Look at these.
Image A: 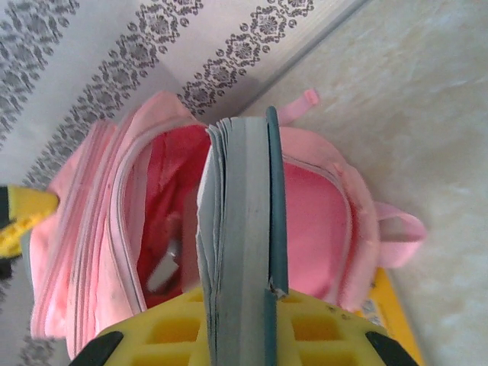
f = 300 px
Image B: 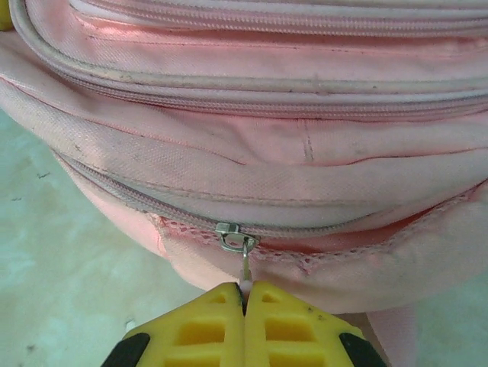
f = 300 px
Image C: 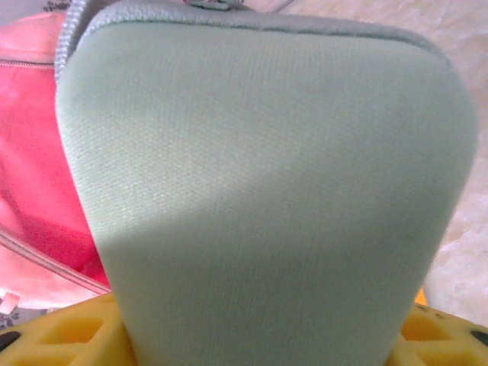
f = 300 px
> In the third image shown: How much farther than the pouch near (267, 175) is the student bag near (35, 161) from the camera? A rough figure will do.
18 centimetres
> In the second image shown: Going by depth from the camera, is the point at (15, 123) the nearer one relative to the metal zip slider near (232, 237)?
no
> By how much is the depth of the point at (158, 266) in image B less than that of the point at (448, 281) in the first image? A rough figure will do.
10 centimetres
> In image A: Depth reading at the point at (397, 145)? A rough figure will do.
34 centimetres
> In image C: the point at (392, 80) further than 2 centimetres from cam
yes
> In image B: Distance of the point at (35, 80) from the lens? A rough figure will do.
10 centimetres
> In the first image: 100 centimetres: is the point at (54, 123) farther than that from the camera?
no
